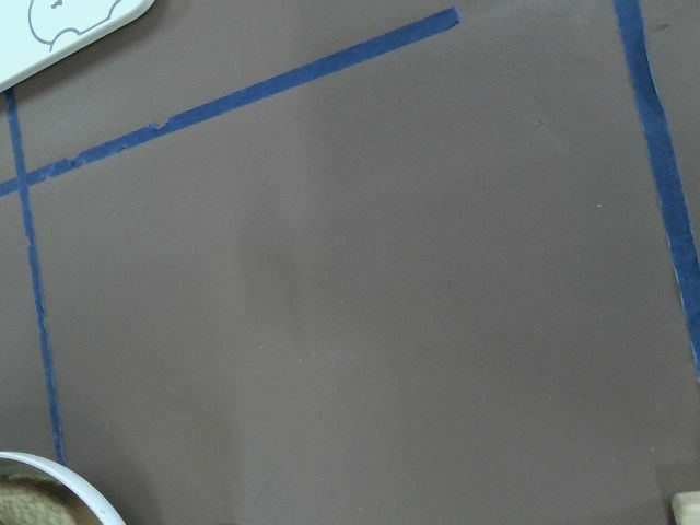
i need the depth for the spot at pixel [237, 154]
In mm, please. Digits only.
304
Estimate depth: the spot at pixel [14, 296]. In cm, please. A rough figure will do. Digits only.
38
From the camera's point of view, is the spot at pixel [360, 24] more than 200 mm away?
Yes.
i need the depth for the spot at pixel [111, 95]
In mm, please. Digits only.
341
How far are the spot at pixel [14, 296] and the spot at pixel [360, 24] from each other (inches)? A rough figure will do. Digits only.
12
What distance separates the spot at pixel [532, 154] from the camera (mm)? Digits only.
244
